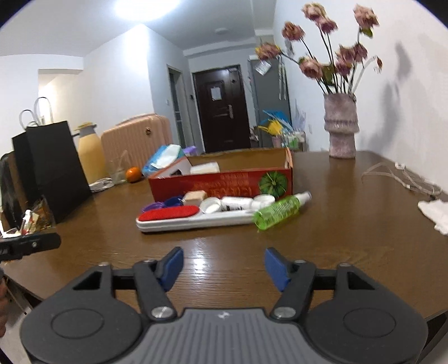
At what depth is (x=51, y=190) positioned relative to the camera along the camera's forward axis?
1.595 feet

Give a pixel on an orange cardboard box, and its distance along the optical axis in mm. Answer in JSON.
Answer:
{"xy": [224, 184], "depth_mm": 430}

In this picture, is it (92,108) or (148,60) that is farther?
(92,108)

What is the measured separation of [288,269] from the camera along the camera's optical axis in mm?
92

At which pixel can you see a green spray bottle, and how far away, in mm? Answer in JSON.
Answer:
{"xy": [280, 210], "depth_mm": 335}

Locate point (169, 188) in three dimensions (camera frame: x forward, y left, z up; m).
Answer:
(0.468, 0.128, 0.031)

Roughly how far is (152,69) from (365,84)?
3.065 m

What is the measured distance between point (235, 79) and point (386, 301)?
203.33 inches

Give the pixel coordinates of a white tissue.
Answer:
(436,213)

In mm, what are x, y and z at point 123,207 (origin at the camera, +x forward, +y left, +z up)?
(528, 280, -13)

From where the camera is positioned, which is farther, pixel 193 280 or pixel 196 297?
pixel 193 280

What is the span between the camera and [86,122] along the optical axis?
9.413ft

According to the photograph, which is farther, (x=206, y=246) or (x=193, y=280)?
(x=206, y=246)

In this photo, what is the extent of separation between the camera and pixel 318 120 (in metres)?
1.587

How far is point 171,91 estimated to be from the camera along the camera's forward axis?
350.0 centimetres

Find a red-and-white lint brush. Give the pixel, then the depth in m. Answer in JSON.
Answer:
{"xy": [185, 217], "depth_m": 0.360}

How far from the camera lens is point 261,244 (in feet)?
0.980

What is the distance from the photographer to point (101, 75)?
2523 millimetres

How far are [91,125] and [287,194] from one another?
949mm

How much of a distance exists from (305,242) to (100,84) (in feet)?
12.358

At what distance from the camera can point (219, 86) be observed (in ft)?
14.493
